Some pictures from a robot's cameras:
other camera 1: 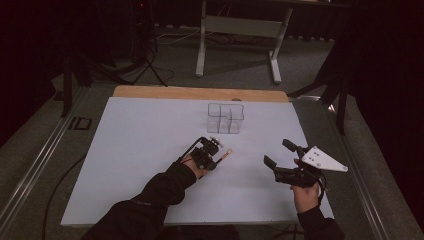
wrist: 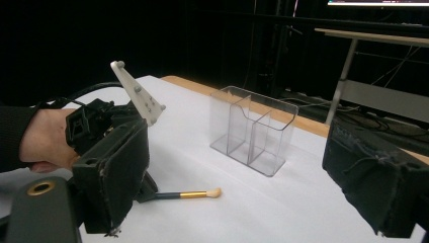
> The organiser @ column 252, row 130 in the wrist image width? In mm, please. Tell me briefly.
About 131 mm.
